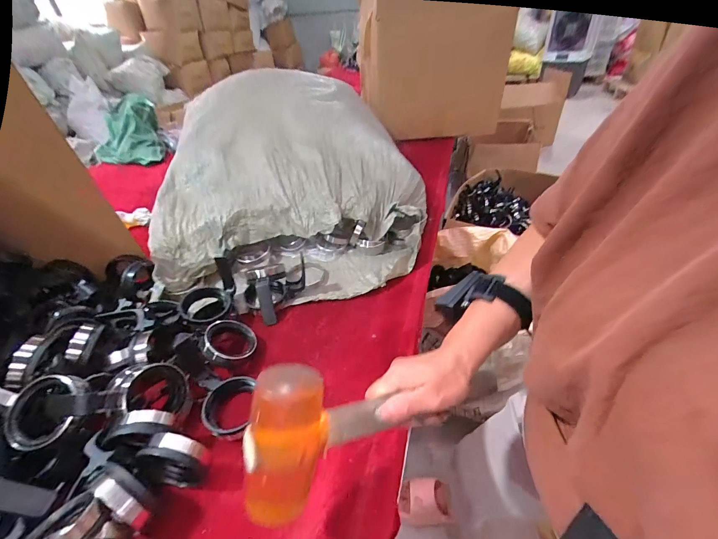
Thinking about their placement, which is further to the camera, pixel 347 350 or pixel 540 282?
pixel 347 350

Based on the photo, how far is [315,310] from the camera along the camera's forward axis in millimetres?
539

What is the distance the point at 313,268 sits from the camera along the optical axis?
24.43 inches

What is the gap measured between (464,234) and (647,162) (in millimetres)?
723

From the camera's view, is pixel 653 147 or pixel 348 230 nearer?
pixel 653 147

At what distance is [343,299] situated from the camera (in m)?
0.552

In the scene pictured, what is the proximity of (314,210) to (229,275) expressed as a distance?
0.749 feet

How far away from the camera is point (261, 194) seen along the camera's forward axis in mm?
722

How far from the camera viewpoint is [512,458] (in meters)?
0.484

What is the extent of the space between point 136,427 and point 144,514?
80mm

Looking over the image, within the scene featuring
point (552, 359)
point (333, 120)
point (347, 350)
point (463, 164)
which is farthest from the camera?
point (463, 164)

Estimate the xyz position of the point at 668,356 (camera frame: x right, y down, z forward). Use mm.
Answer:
(152, 43, 157)

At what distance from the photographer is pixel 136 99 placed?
1.339 metres

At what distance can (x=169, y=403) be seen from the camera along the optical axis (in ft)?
1.450

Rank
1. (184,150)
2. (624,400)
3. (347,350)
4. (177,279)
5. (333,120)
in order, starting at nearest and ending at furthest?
(624,400) → (347,350) → (177,279) → (184,150) → (333,120)

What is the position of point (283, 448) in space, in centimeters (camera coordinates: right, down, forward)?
(-5.6, 13.4, 23.8)

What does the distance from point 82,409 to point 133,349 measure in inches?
4.01

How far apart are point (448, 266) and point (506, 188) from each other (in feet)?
3.091

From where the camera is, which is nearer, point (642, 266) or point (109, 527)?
point (642, 266)

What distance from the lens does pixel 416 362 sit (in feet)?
1.064

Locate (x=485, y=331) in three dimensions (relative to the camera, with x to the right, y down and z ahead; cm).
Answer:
(12.7, 6.2, 32.1)

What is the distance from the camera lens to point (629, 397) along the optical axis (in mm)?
171

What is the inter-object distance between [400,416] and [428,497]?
31.60 inches
